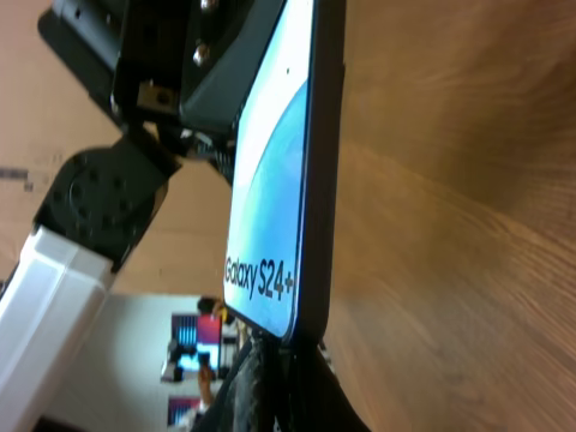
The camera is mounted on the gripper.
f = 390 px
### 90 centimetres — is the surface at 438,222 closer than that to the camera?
Yes.

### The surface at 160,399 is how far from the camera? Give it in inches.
About 141.5 inches.

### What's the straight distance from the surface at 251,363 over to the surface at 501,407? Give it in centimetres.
About 32.6 centimetres.

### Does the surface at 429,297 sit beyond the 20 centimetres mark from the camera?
Yes.

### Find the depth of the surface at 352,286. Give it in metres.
About 0.669 metres.

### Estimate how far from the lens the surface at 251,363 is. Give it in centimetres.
About 7.7 centimetres.

